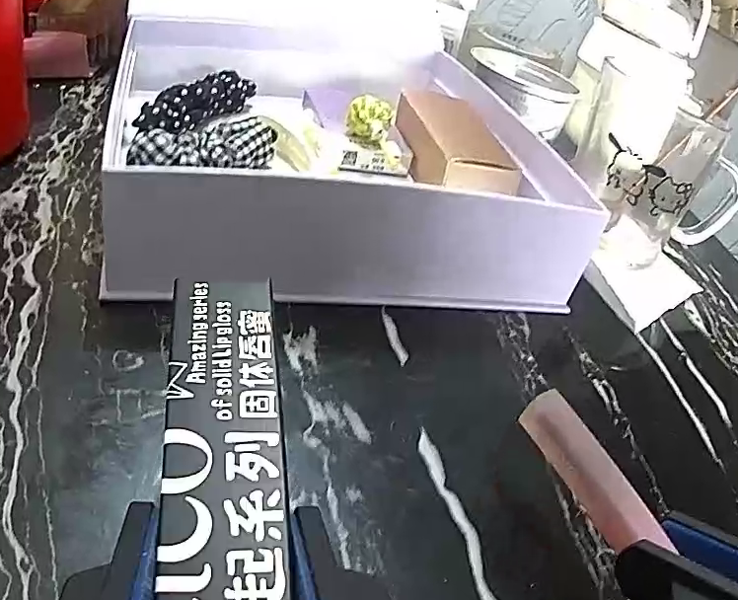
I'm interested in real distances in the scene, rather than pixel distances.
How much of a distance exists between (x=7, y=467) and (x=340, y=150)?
24.0 centimetres

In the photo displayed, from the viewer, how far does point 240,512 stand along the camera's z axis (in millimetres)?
106

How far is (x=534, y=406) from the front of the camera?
0.191m

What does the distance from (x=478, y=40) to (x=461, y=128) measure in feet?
0.923

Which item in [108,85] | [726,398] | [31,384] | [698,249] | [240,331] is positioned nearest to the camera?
[240,331]

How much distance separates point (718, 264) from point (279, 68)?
1.173ft

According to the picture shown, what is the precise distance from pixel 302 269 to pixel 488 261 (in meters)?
0.083

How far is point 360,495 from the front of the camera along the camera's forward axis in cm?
18.7

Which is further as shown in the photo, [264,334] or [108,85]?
[108,85]

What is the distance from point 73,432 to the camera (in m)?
0.174

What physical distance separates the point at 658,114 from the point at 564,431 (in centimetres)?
19.6

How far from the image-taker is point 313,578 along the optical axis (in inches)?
3.63

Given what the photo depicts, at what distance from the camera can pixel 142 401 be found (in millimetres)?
192

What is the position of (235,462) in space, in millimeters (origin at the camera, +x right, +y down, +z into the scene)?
(-26, 32, 114)

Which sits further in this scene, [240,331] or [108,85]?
[108,85]

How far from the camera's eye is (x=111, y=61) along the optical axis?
0.401 m

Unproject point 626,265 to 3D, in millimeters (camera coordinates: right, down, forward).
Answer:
(159, -23, 348)

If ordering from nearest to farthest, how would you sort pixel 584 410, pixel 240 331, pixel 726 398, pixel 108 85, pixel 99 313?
1. pixel 240 331
2. pixel 99 313
3. pixel 584 410
4. pixel 726 398
5. pixel 108 85

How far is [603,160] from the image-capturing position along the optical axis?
1.058 ft

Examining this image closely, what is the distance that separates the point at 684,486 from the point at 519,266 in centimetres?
12.2

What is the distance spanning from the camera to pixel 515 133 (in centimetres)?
34.1

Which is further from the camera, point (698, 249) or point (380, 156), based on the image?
point (698, 249)

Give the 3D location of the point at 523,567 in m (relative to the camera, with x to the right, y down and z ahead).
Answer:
(0.055, 0.085, 0.182)
